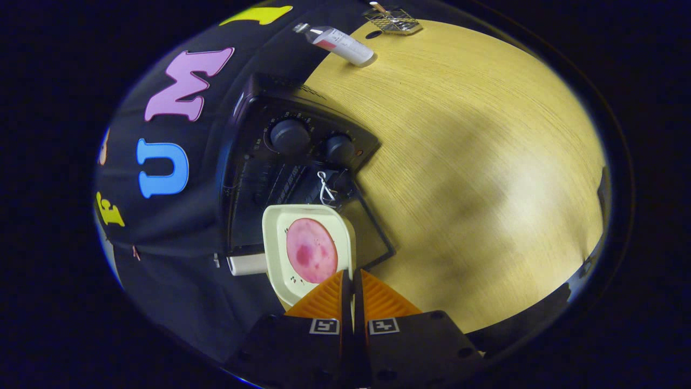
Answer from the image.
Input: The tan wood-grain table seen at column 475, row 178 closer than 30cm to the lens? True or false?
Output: true
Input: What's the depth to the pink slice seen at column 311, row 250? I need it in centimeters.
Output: around 17.7cm
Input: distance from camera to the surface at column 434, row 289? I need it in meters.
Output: around 0.207m
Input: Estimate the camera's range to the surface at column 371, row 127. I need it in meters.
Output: around 0.270m
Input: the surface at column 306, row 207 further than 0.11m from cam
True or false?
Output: true
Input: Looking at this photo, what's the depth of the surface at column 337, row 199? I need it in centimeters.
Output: around 24.0cm
